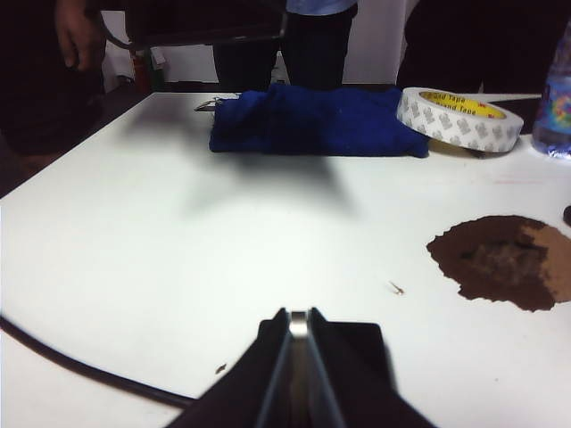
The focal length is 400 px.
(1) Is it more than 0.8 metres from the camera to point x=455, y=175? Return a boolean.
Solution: false
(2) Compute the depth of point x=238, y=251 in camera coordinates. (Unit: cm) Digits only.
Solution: 24.8
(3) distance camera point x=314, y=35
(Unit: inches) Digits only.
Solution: 31.7
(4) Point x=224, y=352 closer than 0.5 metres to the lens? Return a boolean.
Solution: true
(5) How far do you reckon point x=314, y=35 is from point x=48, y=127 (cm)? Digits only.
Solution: 54.9
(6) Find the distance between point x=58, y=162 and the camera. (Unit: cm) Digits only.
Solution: 36.4
